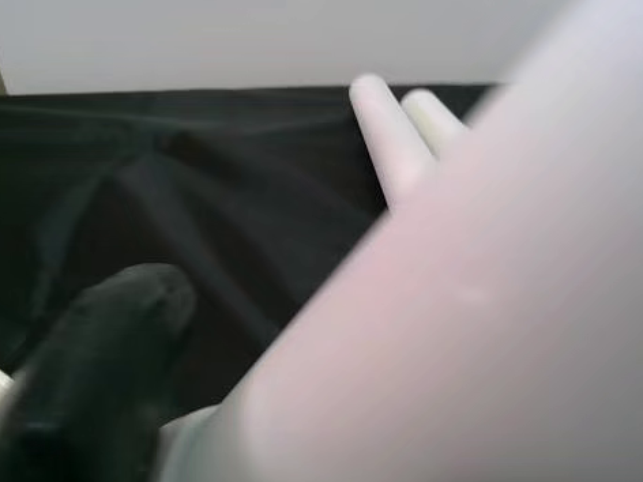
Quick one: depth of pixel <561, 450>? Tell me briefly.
Looks like 72 millimetres.
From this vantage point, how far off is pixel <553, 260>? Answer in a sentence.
I'd estimate 85 millimetres.
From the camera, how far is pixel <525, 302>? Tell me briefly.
Roughly 83 millimetres from the viewpoint.
